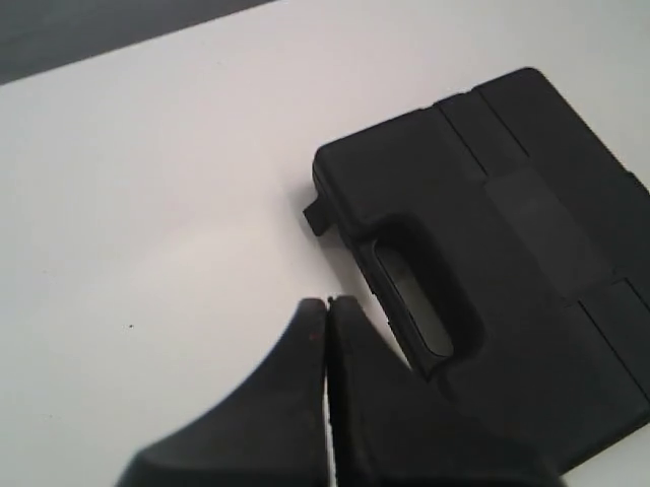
What's the camera depth reading for the surface at column 426, row 340 (cm)? Answer: about 35.5 centimeters
Tell me the distance between the camera and the case at column 488, row 244. I need it in cm. Answer: about 33.8 centimeters
How far off is the surface at column 68, row 341 from whoever took this picture (cm)? Answer: about 37.4 centimeters
